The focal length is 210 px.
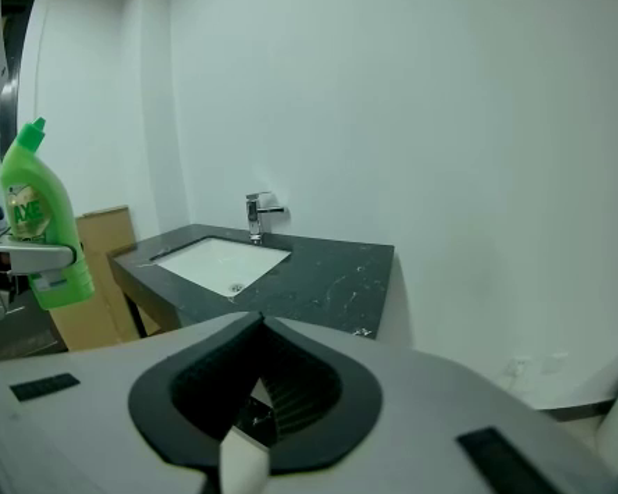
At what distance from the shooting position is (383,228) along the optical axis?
65.9 cm

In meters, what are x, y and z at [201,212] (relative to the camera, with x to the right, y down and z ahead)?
(-0.547, -0.168, 0.967)

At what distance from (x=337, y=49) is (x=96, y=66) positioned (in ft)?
4.334

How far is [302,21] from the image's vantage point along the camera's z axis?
1.521 ft

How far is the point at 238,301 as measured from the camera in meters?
0.427

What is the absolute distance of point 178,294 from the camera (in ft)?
1.423

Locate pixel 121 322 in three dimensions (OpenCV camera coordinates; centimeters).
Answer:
(-109.1, 51.3, 95.8)

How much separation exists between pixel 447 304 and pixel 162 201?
1.266 m

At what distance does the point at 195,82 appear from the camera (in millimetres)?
694

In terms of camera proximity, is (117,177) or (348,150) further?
(117,177)

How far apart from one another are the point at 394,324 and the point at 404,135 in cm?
63.2

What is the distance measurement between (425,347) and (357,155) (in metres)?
0.725

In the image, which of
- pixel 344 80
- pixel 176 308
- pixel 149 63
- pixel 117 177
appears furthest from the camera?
pixel 117 177

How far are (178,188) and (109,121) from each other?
0.612m

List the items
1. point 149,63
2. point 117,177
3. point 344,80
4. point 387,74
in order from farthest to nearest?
point 117,177, point 149,63, point 344,80, point 387,74

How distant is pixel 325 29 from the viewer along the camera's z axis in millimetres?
461

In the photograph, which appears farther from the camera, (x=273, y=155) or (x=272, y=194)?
(x=272, y=194)

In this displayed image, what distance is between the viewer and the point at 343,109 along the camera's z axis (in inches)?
22.03

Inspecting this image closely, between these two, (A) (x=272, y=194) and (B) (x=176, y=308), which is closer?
(B) (x=176, y=308)

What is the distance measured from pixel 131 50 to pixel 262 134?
94.2 centimetres

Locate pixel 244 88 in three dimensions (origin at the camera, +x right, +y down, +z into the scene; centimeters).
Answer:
(-22.9, -60.6, 63.7)

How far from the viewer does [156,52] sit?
0.607m

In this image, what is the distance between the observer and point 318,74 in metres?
0.535
